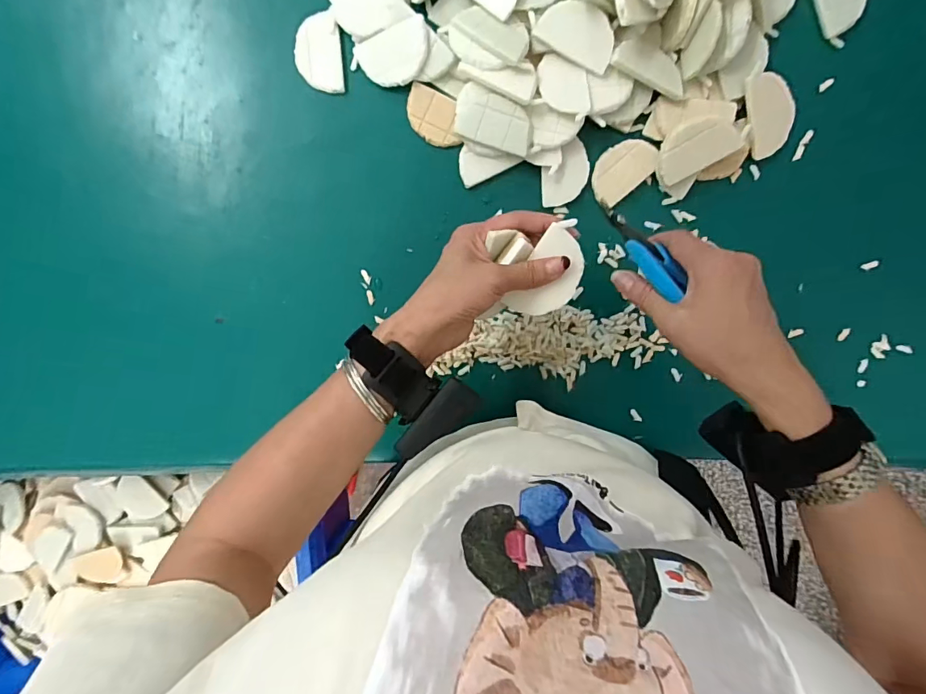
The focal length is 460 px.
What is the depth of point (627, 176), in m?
0.427
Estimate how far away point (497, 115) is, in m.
0.408
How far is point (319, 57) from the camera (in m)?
0.428
